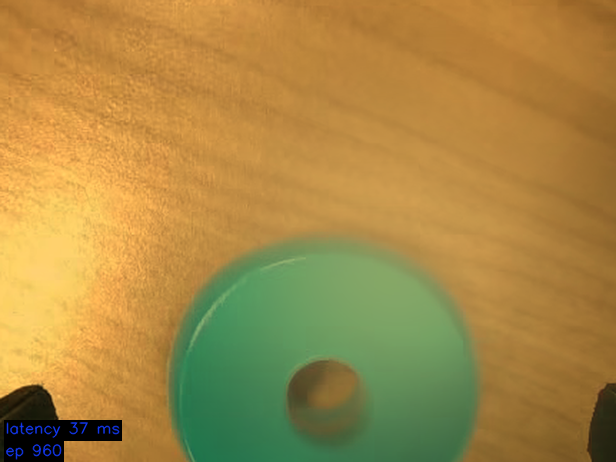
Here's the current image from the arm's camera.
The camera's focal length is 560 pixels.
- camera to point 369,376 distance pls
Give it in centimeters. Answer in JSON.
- {"result_cm": 10.5}
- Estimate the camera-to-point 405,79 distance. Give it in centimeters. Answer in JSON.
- {"result_cm": 12.1}
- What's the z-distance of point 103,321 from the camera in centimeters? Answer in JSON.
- {"result_cm": 12.4}
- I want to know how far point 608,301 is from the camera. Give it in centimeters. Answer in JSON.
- {"result_cm": 12.4}
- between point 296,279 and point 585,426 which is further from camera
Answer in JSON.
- {"result": "point 585,426"}
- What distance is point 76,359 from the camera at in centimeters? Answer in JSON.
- {"result_cm": 12.5}
